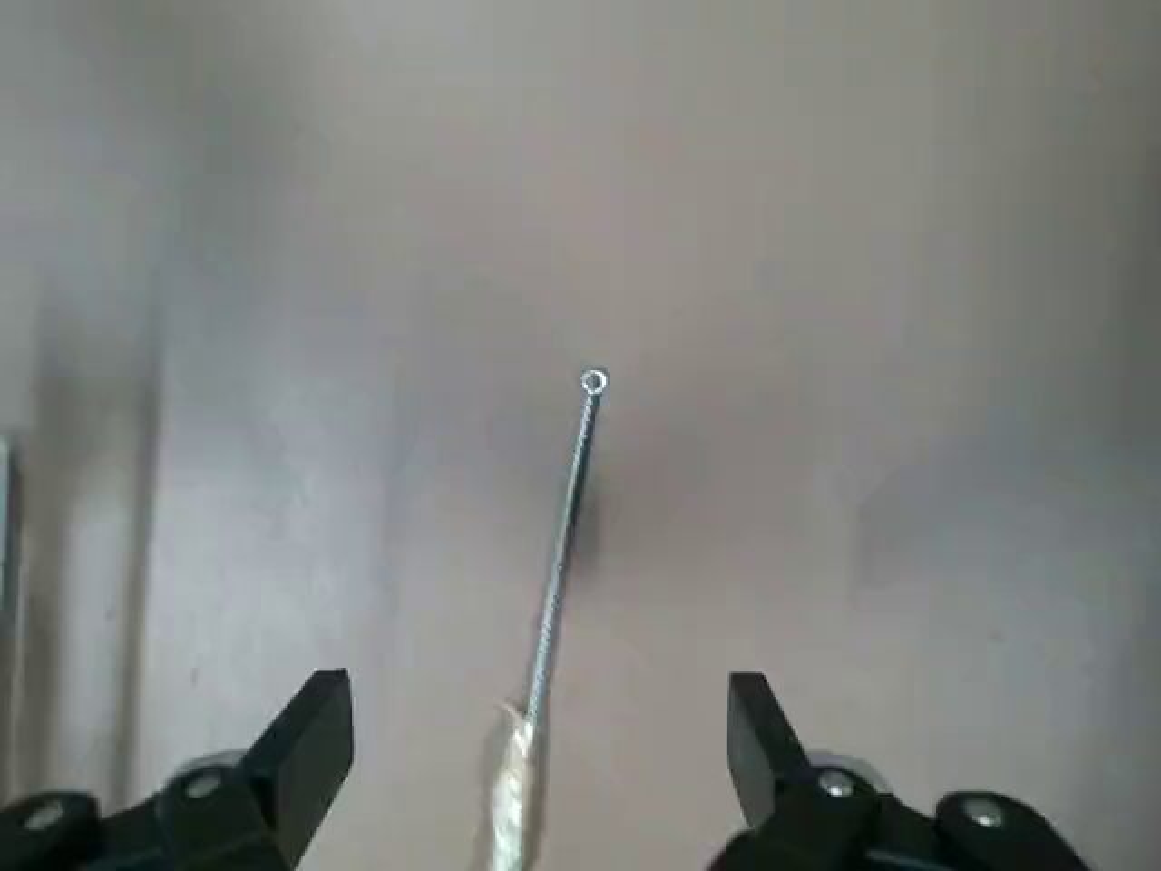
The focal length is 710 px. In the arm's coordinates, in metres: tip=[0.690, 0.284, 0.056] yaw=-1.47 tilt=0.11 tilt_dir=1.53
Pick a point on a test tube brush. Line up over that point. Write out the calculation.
Test tube brush: pixel (563, 527)
Spot straight below the gripper: (571, 611)
Gap right in the picture ≈ -0.003 m
Gap up in the picture ≈ 0.024 m
Picture right, in the arm's axes = (cos(yaw), sin(yaw)) = (cos(-1.47), sin(-1.47)) = (0.101, -0.995)
Picture up, in the arm's axes = (-sin(yaw), cos(yaw)) = (0.995, 0.101)
Move = gap right * picture right + gap up * picture up = -0.003 * (0.101, -0.995) + 0.024 * (0.995, 0.101) = (0.024, 0.005) m
Goal = tip + move = (0.690, 0.284) + (0.024, 0.005) = (0.714, 0.289) m
Length of the move = sqrt(0.024^2 + 0.005^2) = 0.025 m
Lined up before the move (within 0.02 m)? 0.025 >= 0.02, so no
